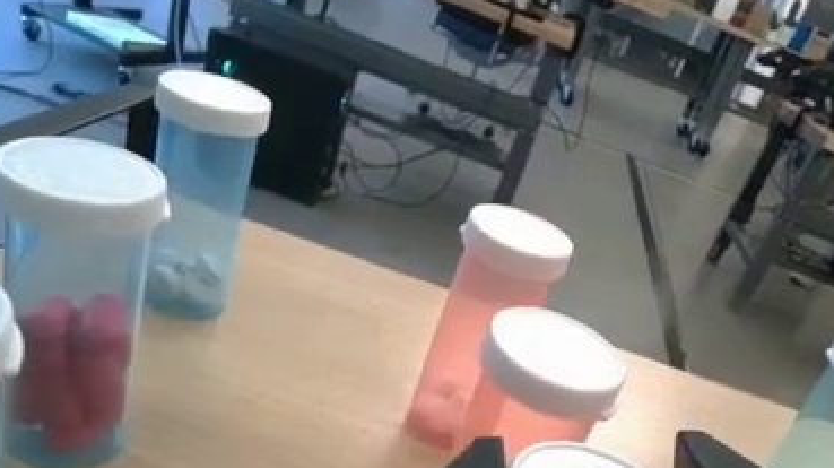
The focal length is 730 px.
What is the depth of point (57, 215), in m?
0.12
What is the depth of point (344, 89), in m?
2.54
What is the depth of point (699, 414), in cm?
26.9
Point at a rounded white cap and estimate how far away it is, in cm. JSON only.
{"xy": [211, 102], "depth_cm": 17.7}
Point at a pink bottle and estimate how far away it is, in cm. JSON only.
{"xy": [518, 247], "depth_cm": 16.7}
